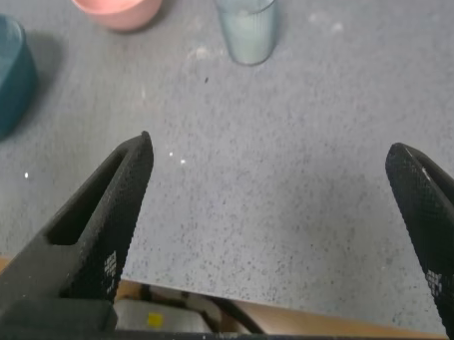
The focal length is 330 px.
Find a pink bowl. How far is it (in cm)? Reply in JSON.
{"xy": [119, 11], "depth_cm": 46.9}
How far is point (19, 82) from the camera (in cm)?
45.8
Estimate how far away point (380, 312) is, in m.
0.359
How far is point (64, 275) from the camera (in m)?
0.067
